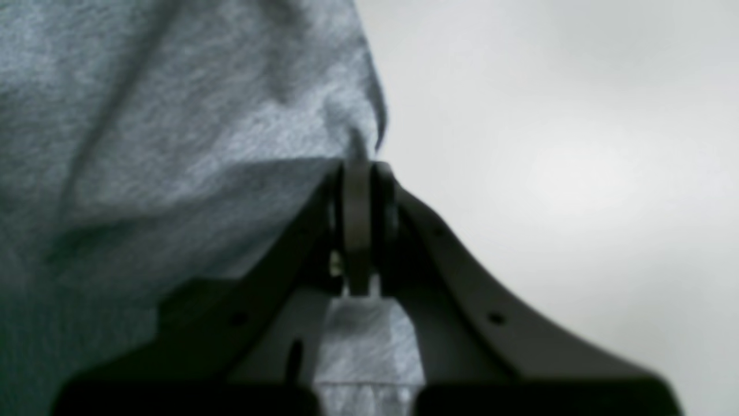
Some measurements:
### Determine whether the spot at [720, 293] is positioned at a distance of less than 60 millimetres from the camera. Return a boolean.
false

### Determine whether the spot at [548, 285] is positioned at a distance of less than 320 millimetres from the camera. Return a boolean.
true

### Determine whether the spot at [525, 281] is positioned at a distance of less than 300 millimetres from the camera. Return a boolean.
true

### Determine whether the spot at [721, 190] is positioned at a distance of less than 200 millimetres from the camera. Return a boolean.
true

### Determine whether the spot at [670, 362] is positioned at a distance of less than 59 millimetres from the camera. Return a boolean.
false

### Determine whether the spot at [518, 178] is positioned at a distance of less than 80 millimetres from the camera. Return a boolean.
false

